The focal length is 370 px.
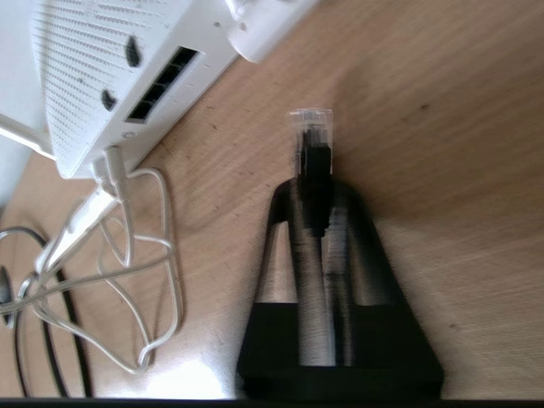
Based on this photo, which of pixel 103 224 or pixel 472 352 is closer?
pixel 472 352

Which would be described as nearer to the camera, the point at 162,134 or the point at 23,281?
the point at 162,134

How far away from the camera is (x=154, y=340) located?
8.47 inches

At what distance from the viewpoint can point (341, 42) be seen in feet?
0.388

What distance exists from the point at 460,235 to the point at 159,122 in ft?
0.475

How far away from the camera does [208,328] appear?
0.593ft

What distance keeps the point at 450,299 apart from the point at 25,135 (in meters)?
0.255

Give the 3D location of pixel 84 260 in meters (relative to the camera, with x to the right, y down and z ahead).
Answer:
(-0.156, 0.047, 0.307)

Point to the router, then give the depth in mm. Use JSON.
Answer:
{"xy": [107, 74], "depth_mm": 159}

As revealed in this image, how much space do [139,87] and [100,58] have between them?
2.9 centimetres

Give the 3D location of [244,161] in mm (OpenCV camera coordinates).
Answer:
(-11, -18, 155)

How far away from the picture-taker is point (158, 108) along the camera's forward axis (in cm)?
17.1

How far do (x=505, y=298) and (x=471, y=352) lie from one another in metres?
0.017

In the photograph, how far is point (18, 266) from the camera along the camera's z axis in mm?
464

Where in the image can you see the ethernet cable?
(313, 164)

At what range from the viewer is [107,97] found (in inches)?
6.37

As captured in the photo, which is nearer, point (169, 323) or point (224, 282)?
point (224, 282)

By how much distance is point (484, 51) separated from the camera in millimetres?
89

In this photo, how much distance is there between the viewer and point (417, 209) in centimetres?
10.3
